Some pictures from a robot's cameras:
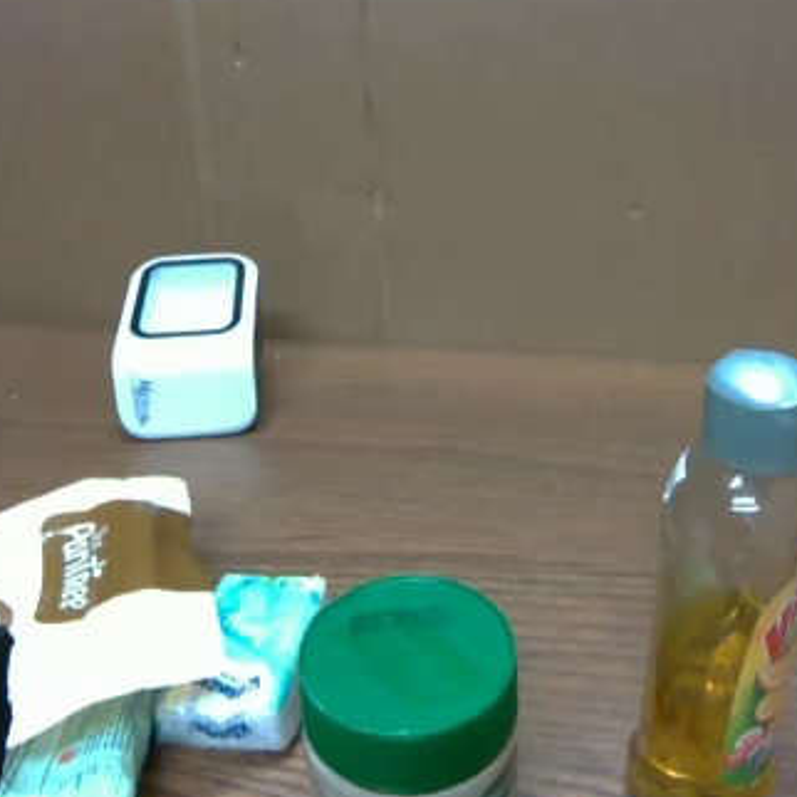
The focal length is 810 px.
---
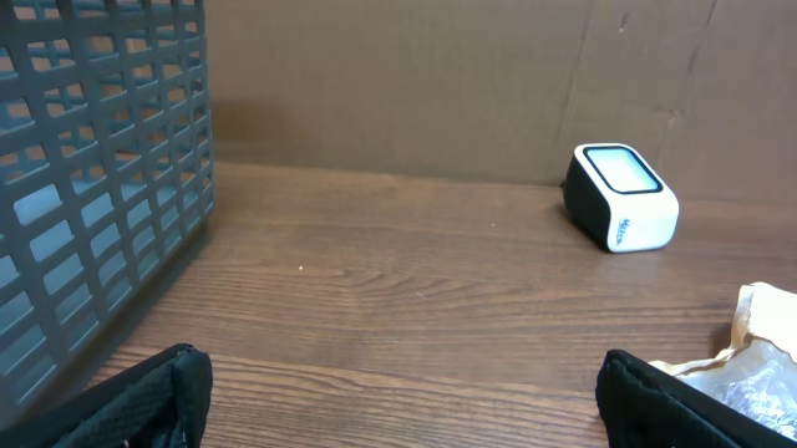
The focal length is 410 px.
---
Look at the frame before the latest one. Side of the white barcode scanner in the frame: left.
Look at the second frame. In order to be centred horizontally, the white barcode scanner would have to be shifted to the left.
